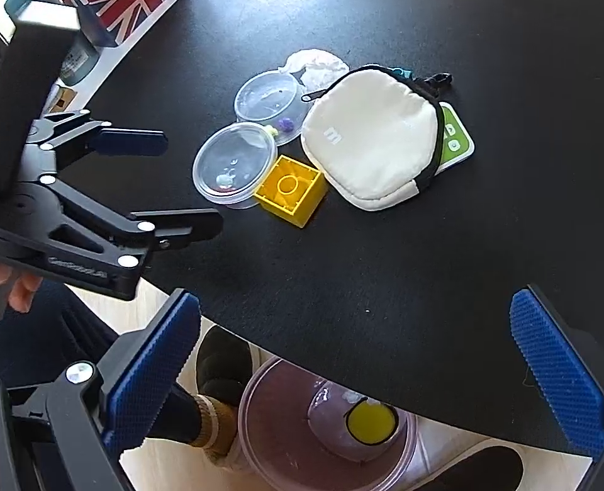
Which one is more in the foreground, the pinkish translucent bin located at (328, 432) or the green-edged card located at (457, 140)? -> green-edged card
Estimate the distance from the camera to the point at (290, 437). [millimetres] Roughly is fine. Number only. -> 541
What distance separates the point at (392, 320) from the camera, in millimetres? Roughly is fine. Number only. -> 201
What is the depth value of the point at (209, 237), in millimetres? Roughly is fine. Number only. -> 208
